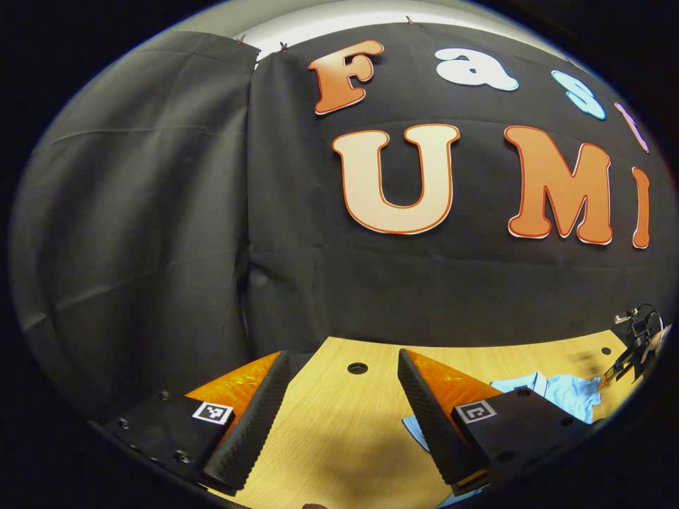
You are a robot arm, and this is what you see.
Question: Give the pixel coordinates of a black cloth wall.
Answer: (175, 233)

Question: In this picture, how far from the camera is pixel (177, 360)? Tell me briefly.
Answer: The depth of pixel (177, 360) is 44.1 centimeters.

